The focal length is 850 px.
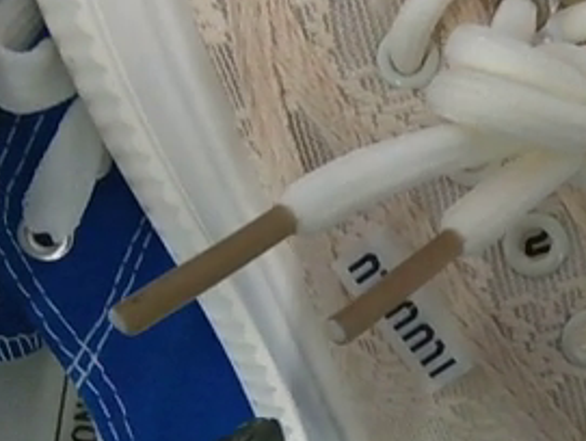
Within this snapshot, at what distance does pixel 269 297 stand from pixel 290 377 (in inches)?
0.60

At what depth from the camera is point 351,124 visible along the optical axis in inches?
5.04

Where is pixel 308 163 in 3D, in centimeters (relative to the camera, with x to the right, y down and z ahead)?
(0.3, -0.8, 13.0)

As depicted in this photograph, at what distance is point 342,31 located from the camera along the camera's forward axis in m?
0.127

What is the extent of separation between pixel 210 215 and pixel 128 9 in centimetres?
3.1

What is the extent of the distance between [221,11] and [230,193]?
26mm

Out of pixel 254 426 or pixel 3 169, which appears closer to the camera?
pixel 254 426

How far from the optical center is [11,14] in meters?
0.156

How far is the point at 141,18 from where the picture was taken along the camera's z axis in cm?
13.1

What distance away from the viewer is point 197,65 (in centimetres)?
13.0

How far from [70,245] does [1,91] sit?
0.093 ft

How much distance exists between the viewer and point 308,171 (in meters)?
0.129

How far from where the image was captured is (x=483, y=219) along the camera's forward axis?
0.396 feet

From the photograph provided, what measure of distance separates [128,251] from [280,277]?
1.74 inches

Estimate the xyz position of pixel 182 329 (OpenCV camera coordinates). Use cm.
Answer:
(-2.2, 2.2, 17.5)

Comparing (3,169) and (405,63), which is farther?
(3,169)

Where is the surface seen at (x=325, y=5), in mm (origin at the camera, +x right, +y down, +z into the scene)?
(5, -30, 127)

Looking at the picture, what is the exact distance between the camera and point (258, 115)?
13.0 centimetres

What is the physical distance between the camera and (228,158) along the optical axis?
0.435ft
